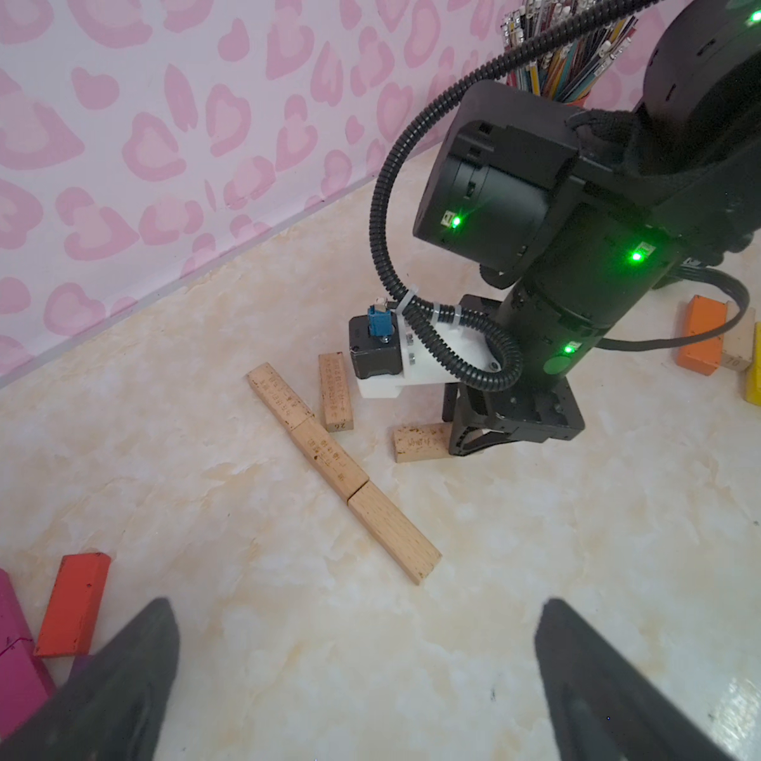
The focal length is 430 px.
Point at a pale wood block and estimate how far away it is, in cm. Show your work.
Pixel: (371, 505)
Endpoints: (356, 492), (430, 571)
Apparent size = sqrt((430 - 356)^2 + (571 - 492)^2) = 108 px
Physical size ≈ 7.5 cm
Depth = focal length * physical size / apparent size = 430 * 7.5 / 108 = 29.9 cm
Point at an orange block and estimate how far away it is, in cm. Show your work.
Pixel: (70, 616)
Endpoints: (50, 599), (97, 611)
Apparent size = sqrt((97 - 50)^2 + (611 - 599)^2) = 49 px
Physical size ≈ 3.4 cm
Depth = focal length * physical size / apparent size = 430 * 3.4 / 49 = 29.8 cm
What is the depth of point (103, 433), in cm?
38.9
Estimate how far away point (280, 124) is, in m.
0.512
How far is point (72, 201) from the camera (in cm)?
41.4
